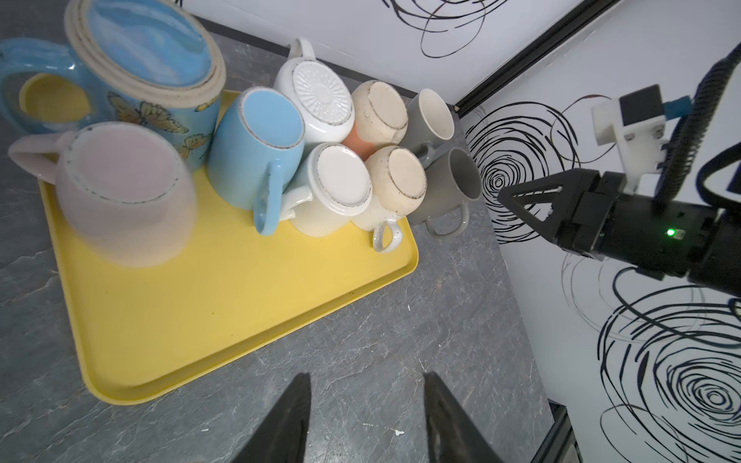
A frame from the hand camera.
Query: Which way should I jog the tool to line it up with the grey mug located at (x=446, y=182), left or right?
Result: right
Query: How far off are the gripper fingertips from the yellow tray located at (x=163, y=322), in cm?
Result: 22.2
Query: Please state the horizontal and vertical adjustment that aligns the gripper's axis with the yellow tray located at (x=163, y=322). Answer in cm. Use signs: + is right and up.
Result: (-17.6, -7.6)
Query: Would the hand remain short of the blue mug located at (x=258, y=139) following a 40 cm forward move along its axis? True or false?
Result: False
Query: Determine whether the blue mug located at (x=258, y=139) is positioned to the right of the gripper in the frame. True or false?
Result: False
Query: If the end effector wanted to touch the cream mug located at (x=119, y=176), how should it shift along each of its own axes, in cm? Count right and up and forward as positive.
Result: (-14.5, 4.9, 9.2)
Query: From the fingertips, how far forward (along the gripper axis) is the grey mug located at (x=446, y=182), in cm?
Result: 29.3
